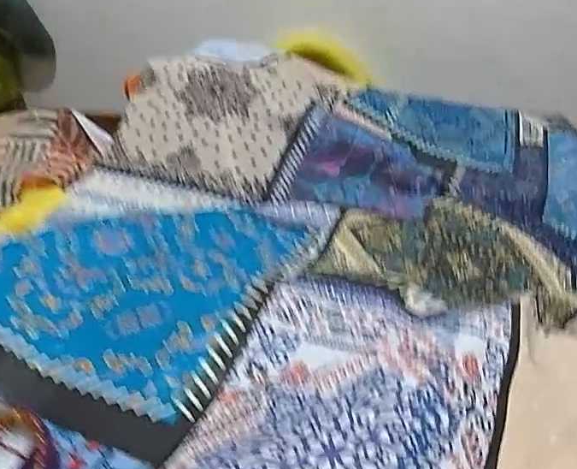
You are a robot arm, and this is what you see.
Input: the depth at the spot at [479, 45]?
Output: 1305 millimeters
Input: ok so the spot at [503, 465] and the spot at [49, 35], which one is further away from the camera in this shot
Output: the spot at [49, 35]
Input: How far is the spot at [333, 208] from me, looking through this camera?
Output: 507 millimeters
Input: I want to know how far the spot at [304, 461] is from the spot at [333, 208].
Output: 328 millimeters
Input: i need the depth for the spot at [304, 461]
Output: 202 millimeters
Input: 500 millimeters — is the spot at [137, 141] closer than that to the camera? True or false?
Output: false
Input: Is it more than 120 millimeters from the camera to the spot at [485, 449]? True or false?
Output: true
